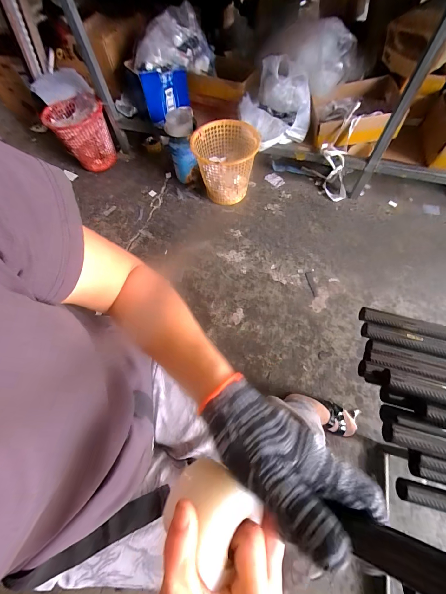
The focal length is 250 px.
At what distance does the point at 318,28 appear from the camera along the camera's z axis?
96.1 centimetres

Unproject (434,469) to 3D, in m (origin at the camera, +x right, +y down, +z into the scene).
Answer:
(0.242, 0.197, 0.281)

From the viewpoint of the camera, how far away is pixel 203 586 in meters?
0.159

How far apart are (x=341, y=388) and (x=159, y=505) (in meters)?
0.689

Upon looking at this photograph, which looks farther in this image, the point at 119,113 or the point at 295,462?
the point at 119,113

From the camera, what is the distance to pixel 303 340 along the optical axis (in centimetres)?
89.6

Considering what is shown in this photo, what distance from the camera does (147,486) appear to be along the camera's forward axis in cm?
35.6

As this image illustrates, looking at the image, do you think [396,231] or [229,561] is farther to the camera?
[396,231]

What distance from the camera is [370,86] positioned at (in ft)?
3.519

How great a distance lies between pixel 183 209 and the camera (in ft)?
3.965

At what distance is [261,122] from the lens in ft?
3.655

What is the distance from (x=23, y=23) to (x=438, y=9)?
60.87 inches

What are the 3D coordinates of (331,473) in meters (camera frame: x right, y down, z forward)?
(0.074, 0.119, 0.166)

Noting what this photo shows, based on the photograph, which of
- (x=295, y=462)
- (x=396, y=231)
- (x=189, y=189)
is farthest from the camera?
(x=189, y=189)

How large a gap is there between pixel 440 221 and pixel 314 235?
593mm

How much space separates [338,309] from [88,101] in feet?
4.676

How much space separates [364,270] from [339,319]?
0.867ft

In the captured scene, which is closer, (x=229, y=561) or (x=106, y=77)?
(x=229, y=561)

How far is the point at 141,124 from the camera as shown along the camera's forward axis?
48.20 inches

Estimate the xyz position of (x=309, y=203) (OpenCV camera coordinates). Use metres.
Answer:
(0.407, -0.440, 1.164)

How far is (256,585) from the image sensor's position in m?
0.155

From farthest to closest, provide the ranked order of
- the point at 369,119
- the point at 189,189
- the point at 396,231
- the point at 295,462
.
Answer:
the point at 189,189 > the point at 396,231 > the point at 369,119 > the point at 295,462

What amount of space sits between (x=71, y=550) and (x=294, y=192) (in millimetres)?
1324
